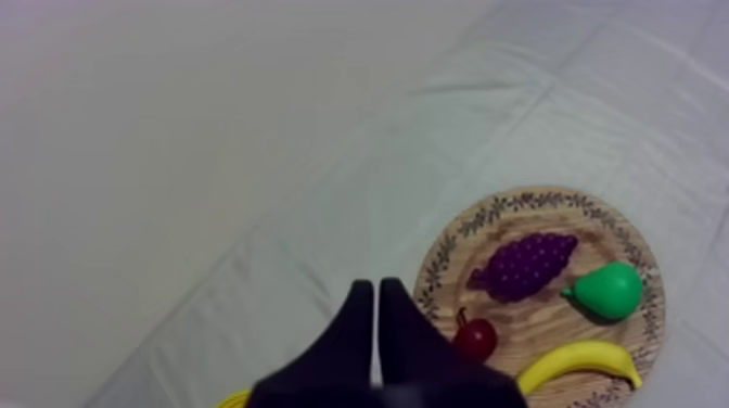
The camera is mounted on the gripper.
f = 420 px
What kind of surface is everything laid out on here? A pale, slightly creased cloth-like covering
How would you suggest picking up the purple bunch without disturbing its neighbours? Grip it gently around the middle and lift straight up
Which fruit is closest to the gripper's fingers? The small red one with a stem
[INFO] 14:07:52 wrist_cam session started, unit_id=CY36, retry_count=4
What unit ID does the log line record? The log line records the unit ID as CY36.
Which sits in front relative to the camera, point <289, 227> or the grapes at <527, 266>? Tell me briefly. Should be the grapes at <527, 266>.
